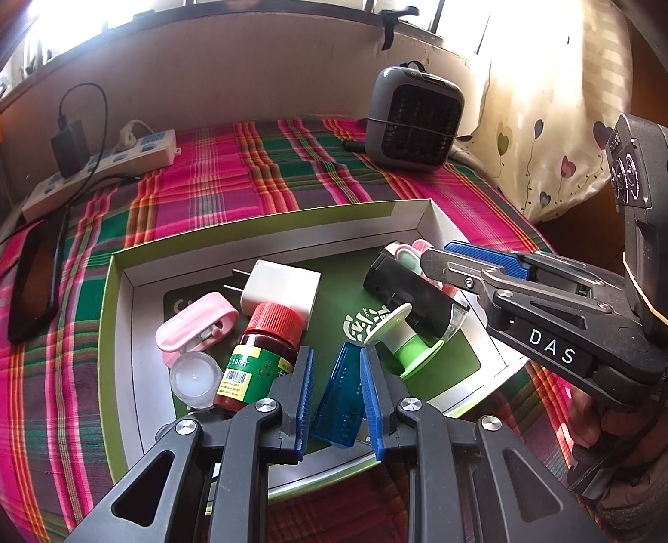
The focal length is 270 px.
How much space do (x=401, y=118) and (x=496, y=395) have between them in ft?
0.939

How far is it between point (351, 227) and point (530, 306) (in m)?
0.137

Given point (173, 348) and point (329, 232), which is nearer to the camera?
point (173, 348)

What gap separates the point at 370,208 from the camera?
0.187m

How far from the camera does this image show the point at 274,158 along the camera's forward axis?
11.20 inches

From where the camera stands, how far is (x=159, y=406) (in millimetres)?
104

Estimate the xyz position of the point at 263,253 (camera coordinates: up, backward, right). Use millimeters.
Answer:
(12, -175, -48)

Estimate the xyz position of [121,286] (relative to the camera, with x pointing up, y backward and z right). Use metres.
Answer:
(-0.007, -0.126, -0.133)

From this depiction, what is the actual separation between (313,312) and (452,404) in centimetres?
10.3

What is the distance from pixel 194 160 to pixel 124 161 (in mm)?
92

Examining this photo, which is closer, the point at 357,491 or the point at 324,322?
the point at 357,491

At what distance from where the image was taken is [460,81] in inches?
15.76

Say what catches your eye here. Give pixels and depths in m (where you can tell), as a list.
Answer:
- black phone (32, 286)
- grey heater (415, 118): 0.260 m
- red-capped bottle (258, 363): 0.103 m
- white charger (282, 290): 0.141 m
- white power strip (99, 170)
- green-rimmed box (121, 269): 0.129 m

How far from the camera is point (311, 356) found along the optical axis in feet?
0.357

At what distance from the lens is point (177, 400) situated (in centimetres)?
10.9

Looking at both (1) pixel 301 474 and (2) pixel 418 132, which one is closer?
(1) pixel 301 474

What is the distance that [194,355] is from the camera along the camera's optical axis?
111 millimetres

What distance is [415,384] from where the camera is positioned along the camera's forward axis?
0.138 metres
